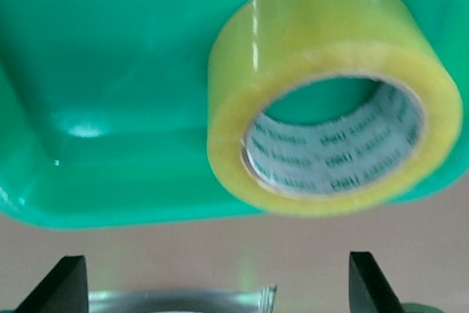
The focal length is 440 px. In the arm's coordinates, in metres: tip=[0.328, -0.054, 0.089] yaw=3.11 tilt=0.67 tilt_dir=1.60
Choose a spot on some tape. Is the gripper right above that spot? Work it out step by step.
Tape: pixel (322, 29)
Spot straight below the gripper: (218, 163)
Gap right in the image ~ 0.043 m
Gap up in the image ~ 0.060 m
Image right, in the arm's axes = (cos(yaw), sin(yaw)) = (cos(3.11), sin(3.11)) = (-1.000, 0.032)
Image up, in the arm's axes = (-sin(yaw), cos(yaw)) = (-0.032, -1.000)
Move = gap right * image right + gap up * image up = 0.043 * (-1.000, 0.032) + 0.060 * (-0.032, -1.000) = (-0.045, -0.059) m
New position = tip + move = (0.328, -0.054) + (-0.045, -0.059) = (0.283, -0.113) m
Length of the move = sqrt((-0.045)**2 + (-0.059)**2) = 0.074 m
Lined up (within 0.02 m)? 0.074 >= 0.02, so no
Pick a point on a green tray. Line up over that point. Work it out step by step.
Green tray: pixel (42, 34)
Spot straight below the gripper: (218, 163)
Gap right in the image ~ -0.076 m
Gap up in the image ~ 0.042 m
Image right, in the arm's axes = (cos(yaw), sin(yaw)) = (cos(3.11), sin(3.11)) = (-1.000, 0.032)
Image up, in the arm's axes = (-sin(yaw), cos(yaw)) = (-0.032, -1.000)
Move = gap right * image right + gap up * image up = -0.076 * (-1.000, 0.032) + 0.042 * (-0.032, -1.000) = (0.075, -0.044) m
New position = tip + move = (0.328, -0.054) + (0.075, -0.044) = (0.403, -0.098) m
Length of the move = sqrt(0.075**2 + (-0.044)**2) = 0.087 m
Already lined up (within 0.02 m)? 0.087 >= 0.02, so no
